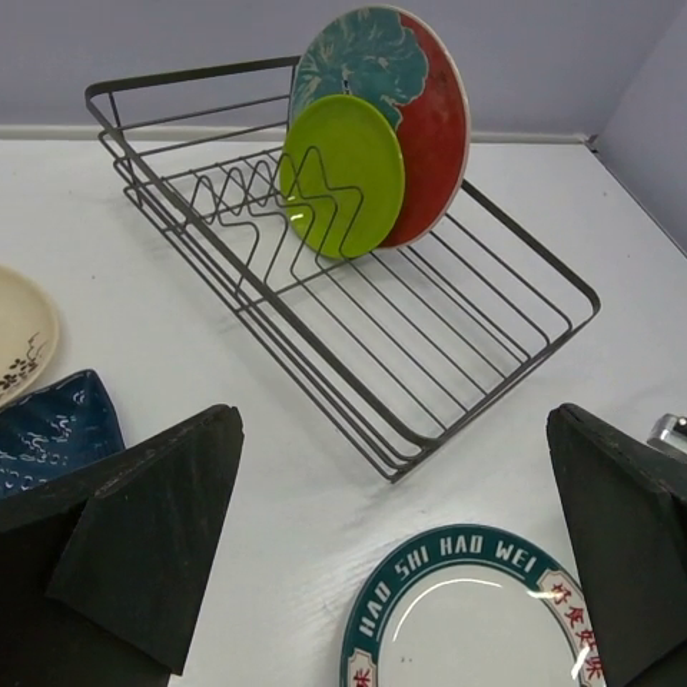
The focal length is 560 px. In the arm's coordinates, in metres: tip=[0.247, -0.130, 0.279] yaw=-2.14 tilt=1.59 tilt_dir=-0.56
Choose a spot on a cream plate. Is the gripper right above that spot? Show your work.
Cream plate: at (6, 322)
Where the gripper would land: (272, 645)
Error right in the picture ≈ -0.230 m
Error up in the picture ≈ 0.200 m
Picture right, in the arm's axes = (cos(yaw), sin(yaw)) = (cos(-2.14), sin(-2.14)) = (-0.539, -0.842)
Picture up, in the arm's axes = (-sin(yaw), cos(yaw)) = (0.842, -0.539)
Move = error right × picture right + error up × picture up = -0.230 × (-0.539, -0.842) + 0.200 × (0.842, -0.539) = (0.292, 0.086) m
Target = tip + move = (0.247, -0.130) + (0.292, 0.086) = (0.539, -0.044) m
Length of the move = √(0.292² + 0.086²) = 0.304 m
Lined up (within 0.02 m)? 0.304 ≥ 0.02, so no
